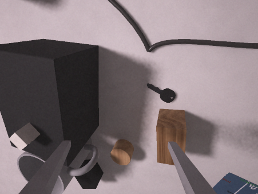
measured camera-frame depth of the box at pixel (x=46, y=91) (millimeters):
149
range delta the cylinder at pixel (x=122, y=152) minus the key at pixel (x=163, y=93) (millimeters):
39
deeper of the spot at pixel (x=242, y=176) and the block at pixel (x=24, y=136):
spot at pixel (x=242, y=176)
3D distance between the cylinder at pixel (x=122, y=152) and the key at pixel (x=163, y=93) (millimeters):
118
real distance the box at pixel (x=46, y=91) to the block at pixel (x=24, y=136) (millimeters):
63
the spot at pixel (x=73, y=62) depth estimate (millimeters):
159
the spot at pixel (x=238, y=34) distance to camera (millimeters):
165
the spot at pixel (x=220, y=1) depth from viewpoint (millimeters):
156
